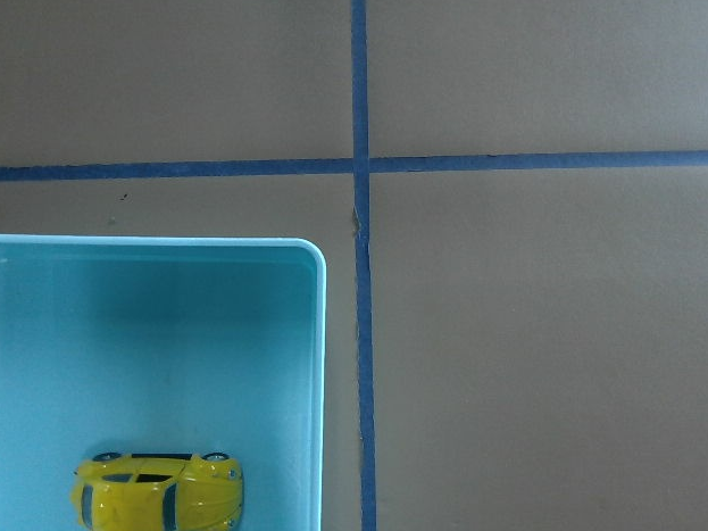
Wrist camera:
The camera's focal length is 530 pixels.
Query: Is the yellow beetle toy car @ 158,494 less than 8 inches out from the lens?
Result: No.
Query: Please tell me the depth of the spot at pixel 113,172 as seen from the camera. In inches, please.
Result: 14.0 inches.
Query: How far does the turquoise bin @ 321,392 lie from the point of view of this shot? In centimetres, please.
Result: 35.5 centimetres.
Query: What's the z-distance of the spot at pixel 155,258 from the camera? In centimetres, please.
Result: 35.3 centimetres.
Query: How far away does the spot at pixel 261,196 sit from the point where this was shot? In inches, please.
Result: 14.0 inches.
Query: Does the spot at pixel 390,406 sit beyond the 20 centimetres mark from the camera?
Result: Yes.
